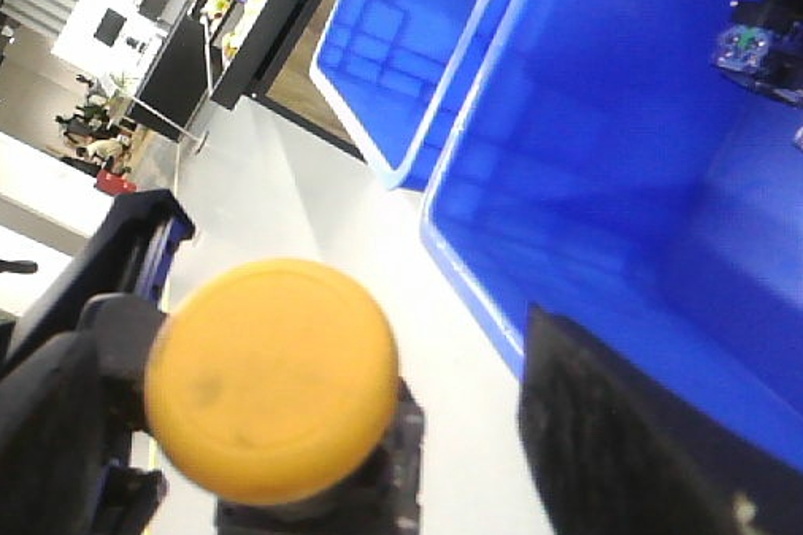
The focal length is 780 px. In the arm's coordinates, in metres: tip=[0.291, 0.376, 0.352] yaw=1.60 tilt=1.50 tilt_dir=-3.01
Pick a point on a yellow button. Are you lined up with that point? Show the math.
Yellow button: pixel (273, 372)
Spot straight below the gripper: (315, 382)
Gap right in the picture ≈ -0.002 m
Gap up in the picture ≈ 0.000 m
Picture right, in the arm's axes = (cos(yaw), sin(yaw)) = (cos(1.60), sin(1.60)) = (-0.029, 1.000)
Picture up, in the arm's axes = (-sin(yaw), cos(yaw)) = (-1.000, -0.029)
Move = gap right · picture right + gap up · picture up = -0.002 · (-0.029, 1.000) + 0.000 · (-1.000, -0.029) = (0.000, -0.002) m
Target = tip + move = (0.291, 0.376) + (0.000, -0.002) = (0.291, 0.374) m
Length of the move = √(0.000² + (-0.002)²) = 0.002 m
Lined up (within 0.02 m)? 0.002 < 0.02, so yes
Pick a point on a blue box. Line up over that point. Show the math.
Blue box: pixel (619, 189)
Spot straight below the gripper: (315, 382)
Gap right in the picture ≈ -0.019 m, after correcting for the viewing angle (in raw pixels, the point is right of the landing spot)
Gap up in the picture ≈ 0.334 m
Picture right, in the arm's axes = (cos(yaw), sin(yaw)) = (cos(1.60), sin(1.60)) = (-0.029, 1.000)
Picture up, in the arm's axes = (-sin(yaw), cos(yaw)) = (-1.000, -0.029)
Move = gap right · picture right + gap up · picture up = -0.019 · (-0.029, 1.000) + 0.334 · (-1.000, -0.029) = (-0.333, -0.029) m
Target = tip + move = (0.291, 0.376) + (-0.333, -0.029) = (-0.042, 0.347) m
Length of the move = √((-0.333)² + (-0.029)²) = 0.334 m
Lined up to begin with (within 0.02 m)? 0.334 ≥ 0.02, so no
